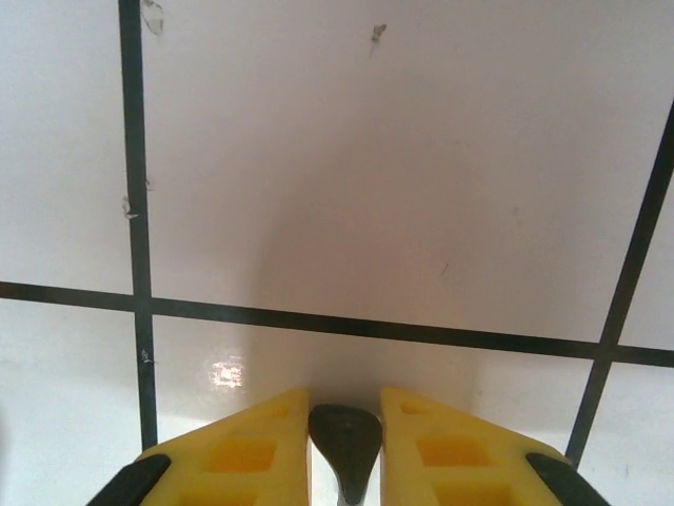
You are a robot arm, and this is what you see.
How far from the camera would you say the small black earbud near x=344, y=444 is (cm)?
8.9
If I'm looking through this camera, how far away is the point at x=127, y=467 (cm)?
6.1
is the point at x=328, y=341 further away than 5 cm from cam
Yes.
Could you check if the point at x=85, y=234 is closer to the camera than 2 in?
No.
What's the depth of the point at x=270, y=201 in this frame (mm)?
82
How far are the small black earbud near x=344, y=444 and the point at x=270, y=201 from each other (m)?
0.054
